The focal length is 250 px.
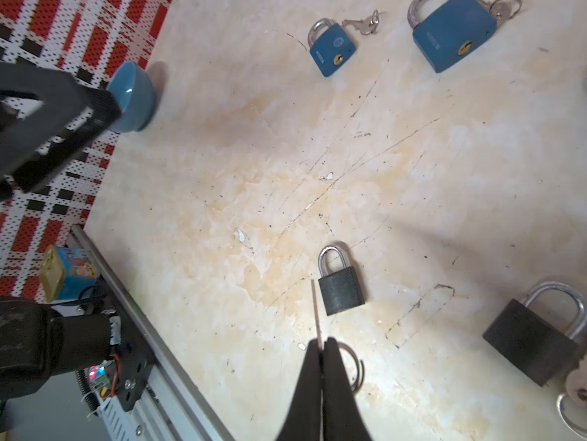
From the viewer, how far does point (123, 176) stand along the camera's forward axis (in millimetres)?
482

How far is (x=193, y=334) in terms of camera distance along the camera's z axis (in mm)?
297

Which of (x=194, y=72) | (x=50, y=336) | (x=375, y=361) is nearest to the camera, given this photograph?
(x=375, y=361)

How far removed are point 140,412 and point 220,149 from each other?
31.2 cm

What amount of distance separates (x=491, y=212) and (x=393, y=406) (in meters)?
0.140

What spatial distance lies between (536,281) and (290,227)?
18.5cm

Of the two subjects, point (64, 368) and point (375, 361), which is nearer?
point (375, 361)

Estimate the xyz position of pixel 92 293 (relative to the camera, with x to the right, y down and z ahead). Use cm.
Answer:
(-32.0, 11.0, 43.6)

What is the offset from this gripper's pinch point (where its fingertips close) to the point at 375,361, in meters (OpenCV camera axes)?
(0.052, 0.048, 0.083)

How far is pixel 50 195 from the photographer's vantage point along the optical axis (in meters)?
0.539

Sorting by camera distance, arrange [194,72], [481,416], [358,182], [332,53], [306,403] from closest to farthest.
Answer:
1. [306,403]
2. [481,416]
3. [358,182]
4. [332,53]
5. [194,72]

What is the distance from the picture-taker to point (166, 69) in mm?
465

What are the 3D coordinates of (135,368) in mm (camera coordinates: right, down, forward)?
(-191, 169, 328)

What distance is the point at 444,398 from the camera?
149mm

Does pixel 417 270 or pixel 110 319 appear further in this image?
pixel 110 319

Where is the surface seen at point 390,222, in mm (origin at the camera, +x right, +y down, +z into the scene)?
(77, 1, 187)

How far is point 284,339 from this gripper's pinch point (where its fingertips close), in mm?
141

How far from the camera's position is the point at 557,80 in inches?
5.48

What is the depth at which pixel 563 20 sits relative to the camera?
0.465ft

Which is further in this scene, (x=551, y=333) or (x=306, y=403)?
(x=551, y=333)

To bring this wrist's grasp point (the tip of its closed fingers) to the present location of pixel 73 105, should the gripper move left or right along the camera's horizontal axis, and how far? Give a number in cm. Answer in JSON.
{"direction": "left", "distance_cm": 11.6}

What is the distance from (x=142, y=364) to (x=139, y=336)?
3.2 centimetres

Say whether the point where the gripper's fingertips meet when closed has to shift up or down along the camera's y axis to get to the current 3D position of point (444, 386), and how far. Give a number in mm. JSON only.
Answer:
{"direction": "down", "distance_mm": 51}

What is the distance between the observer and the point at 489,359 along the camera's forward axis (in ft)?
0.456

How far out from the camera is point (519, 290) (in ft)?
0.445

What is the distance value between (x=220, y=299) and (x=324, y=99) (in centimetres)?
22.7

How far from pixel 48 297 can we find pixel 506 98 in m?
0.617
